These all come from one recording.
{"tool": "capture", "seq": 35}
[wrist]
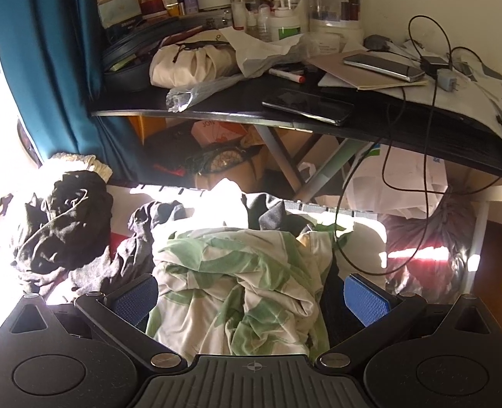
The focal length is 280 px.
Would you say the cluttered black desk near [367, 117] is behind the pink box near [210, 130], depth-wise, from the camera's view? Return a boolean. False
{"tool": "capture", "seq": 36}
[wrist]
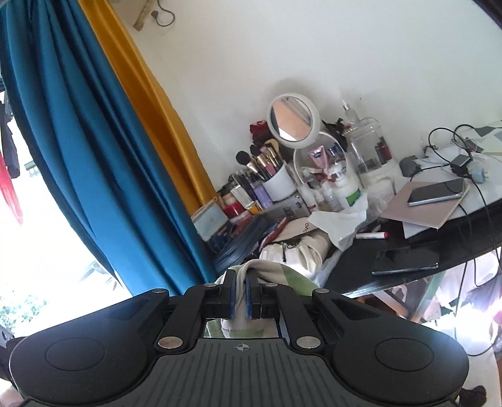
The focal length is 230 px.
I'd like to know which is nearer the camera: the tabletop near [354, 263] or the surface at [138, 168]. The tabletop near [354, 263]
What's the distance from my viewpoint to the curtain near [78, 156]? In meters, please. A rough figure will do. Roughly 0.50 m
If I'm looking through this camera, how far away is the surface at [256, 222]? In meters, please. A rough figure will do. Roughly 0.81 m
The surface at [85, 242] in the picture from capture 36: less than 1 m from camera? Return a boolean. True
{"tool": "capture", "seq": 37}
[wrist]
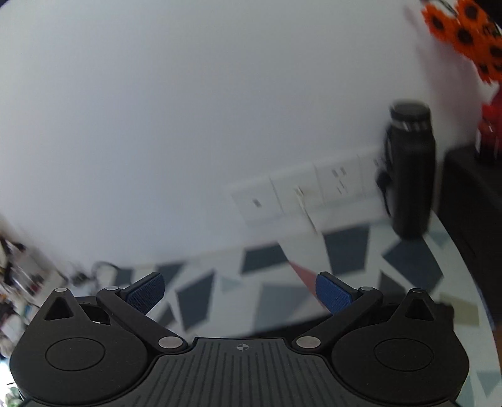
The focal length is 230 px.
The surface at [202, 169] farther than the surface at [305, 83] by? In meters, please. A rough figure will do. Roughly 0.11 m
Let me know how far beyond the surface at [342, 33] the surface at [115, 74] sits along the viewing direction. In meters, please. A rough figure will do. Roughly 0.07 m
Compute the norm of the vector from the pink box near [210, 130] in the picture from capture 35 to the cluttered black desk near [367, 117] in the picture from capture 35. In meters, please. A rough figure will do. Roughly 0.65 m
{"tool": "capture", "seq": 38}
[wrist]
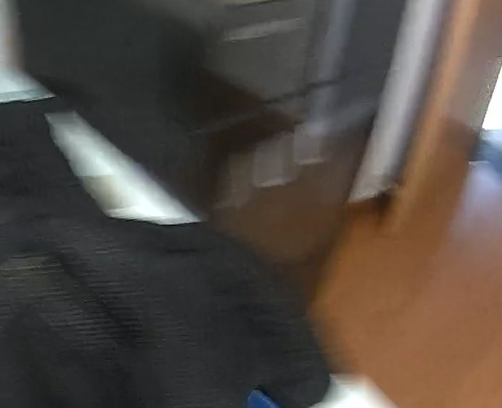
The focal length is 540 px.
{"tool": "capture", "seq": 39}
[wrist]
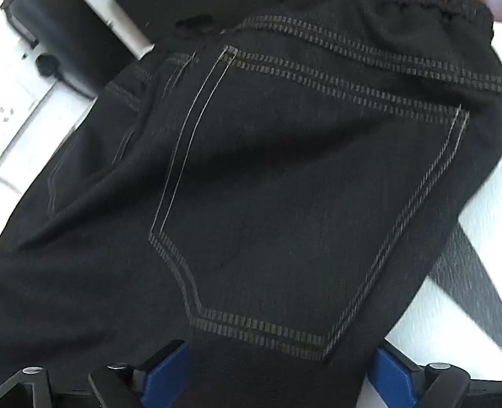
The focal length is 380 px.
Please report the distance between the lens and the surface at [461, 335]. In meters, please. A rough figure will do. Roughly 0.14 m
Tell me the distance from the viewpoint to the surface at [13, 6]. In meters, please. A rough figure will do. Roughly 0.37 m
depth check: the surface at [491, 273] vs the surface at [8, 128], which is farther The surface at [8, 128]
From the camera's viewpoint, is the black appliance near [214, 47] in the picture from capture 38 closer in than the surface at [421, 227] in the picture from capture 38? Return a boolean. True
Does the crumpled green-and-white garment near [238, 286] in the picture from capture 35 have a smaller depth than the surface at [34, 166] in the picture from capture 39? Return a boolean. True
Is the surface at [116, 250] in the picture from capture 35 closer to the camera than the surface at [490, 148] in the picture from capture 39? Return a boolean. False
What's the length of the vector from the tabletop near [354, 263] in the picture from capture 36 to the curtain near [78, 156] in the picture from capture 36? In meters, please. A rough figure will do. Roughly 0.77 m
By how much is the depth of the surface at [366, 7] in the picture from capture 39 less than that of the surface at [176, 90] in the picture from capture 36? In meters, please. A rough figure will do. 0.85 m
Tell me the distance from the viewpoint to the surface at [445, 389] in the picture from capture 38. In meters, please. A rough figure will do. Roughly 1.22 m
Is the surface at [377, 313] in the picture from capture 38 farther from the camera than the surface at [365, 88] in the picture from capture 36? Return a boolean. True
